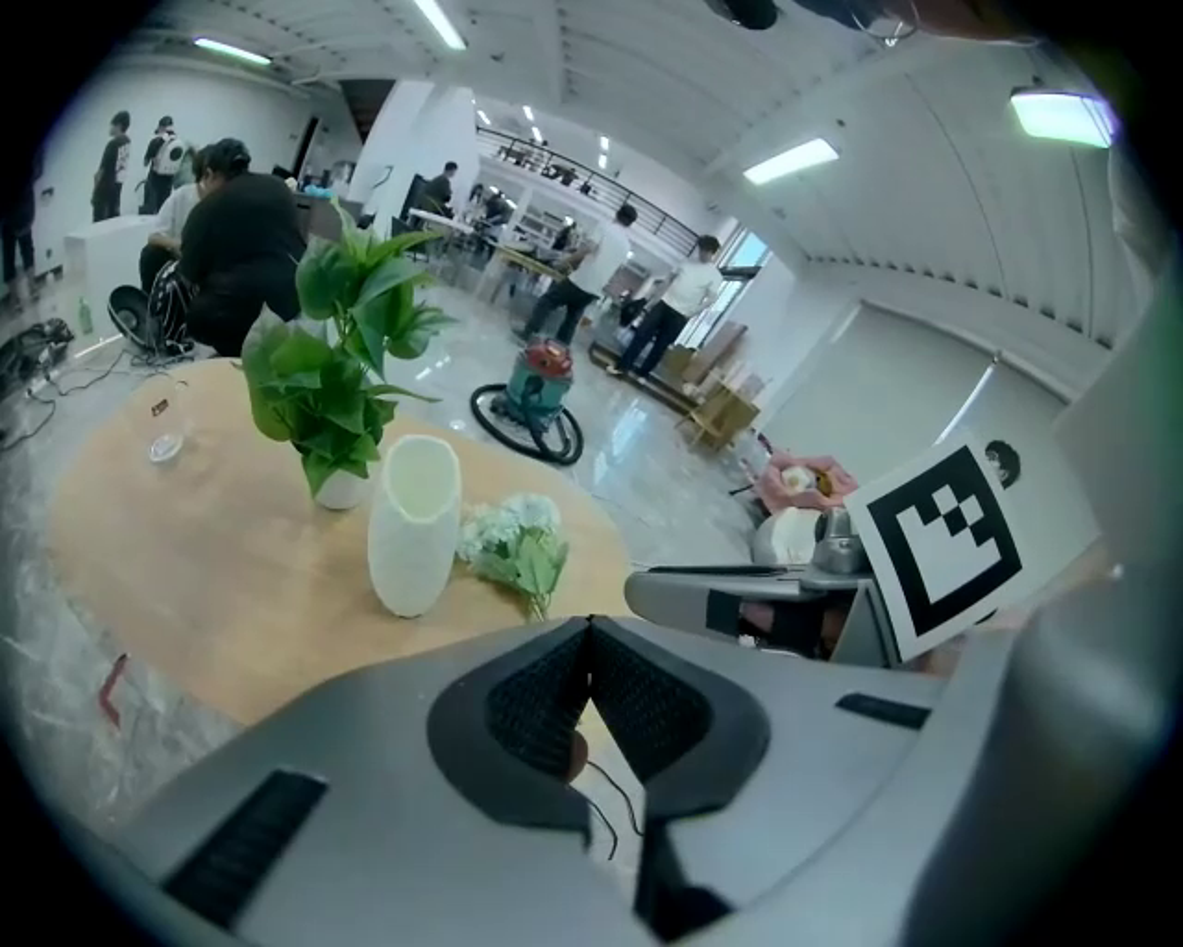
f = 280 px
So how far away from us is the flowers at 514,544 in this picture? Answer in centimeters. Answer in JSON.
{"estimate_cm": 31.4}
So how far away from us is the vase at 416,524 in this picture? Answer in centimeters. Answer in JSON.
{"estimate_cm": 16.1}
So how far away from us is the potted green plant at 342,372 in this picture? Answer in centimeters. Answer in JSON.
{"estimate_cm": 18.3}
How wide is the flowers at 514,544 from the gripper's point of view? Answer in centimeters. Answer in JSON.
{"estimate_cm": 12.8}
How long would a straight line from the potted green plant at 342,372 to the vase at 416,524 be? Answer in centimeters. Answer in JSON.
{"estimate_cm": 15.7}
